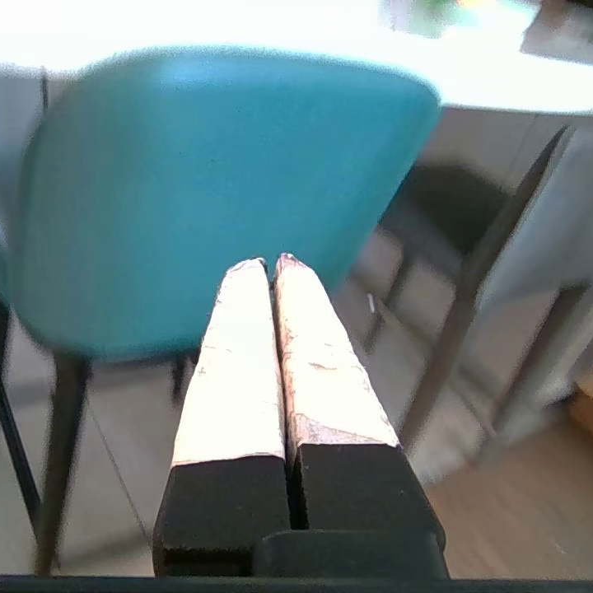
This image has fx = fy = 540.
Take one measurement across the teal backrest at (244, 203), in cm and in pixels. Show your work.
Actual size ≈ 33.5 cm
Endpoints: (18, 203), (387, 203)
Size in the image = 387 - 18 = 369 px
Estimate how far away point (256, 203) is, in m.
0.44
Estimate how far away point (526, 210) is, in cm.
70.6
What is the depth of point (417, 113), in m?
0.45
